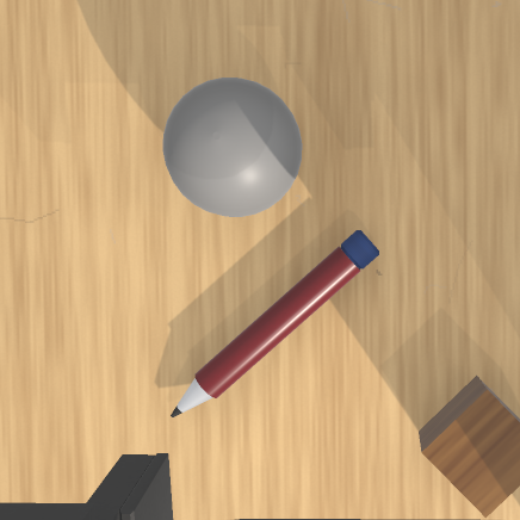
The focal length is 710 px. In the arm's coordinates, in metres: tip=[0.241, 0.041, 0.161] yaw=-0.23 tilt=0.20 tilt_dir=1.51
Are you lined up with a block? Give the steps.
Block: pixel (482, 446)
Going straight down, the gripper lands at: (380, 399)
Gap right in the picture ≈ 0.031 m
Gap up in the picture ≈ -0.009 m
Picture right, in the arm's axes = (cos(yaw), sin(yaw)) = (cos(-0.23), sin(-0.23)) = (0.974, -0.228)
Picture up, in the arm's axes = (-sin(yaw), cos(yaw)) = (0.228, 0.974)
Move = gap right * picture right + gap up * picture up = 0.031 * (0.974, -0.228) + (-0.009) * (0.228, 0.974) = (0.028, -0.016) m
Goal = tip + move = (0.241, 0.041) + (0.028, -0.016) = (0.269, 0.025) m
Distance to move = sqrt(0.028^2 + (-0.016)^2) = 0.032 m
Lined up (within 0.02 m)? 0.032 >= 0.02, so no
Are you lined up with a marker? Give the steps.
Marker: pixel (279, 321)
Going straight down, the gripper lands at: (380, 399)
Gap right in the picture ≈ -0.032 m
Gap up in the picture ≈ 0.027 m
Picture right, in the arm's axes = (cos(yaw), sin(yaw)) = (cos(-0.23), sin(-0.23)) = (0.974, -0.228)
Picture up, in the arm's axes = (-sin(yaw), cos(yaw)) = (0.228, 0.974)
Move = gap right * picture right + gap up * picture up = -0.032 * (0.974, -0.228) + 0.027 * (0.228, 0.974) = (-0.025, 0.034) m
Goal = tip + move = (0.241, 0.041) + (-0.025, 0.034) = (0.216, 0.075) m
Distance to move = sqrt((-0.025)^2 + 0.034^2) = 0.042 m
Lined up (within 0.02 m)? 0.042 >= 0.02, so no
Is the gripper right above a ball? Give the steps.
Ball: pixel (231, 147)
Going straight down, the gripper lands at: (380, 399)
Gap right in the picture ≈ -0.040 m
Gap up in the picture ≈ 0.080 m
Picture right, in the arm's axes = (cos(yaw), sin(yaw)) = (cos(-0.23), sin(-0.23)) = (0.974, -0.228)
Picture up, in the arm's axes = (-sin(yaw), cos(yaw)) = (0.228, 0.974)
Move = gap right * picture right + gap up * picture up = -0.040 * (0.974, -0.228) + 0.080 * (0.228, 0.974) = (-0.021, 0.087) m
Goal = tip + move = (0.241, 0.041) + (-0.021, 0.087) = (0.220, 0.128) m
Distance to move = sqrt((-0.021)^2 + 0.087^2) = 0.089 m
Lined up (within 0.02 m)? 0.089 >= 0.02, so no
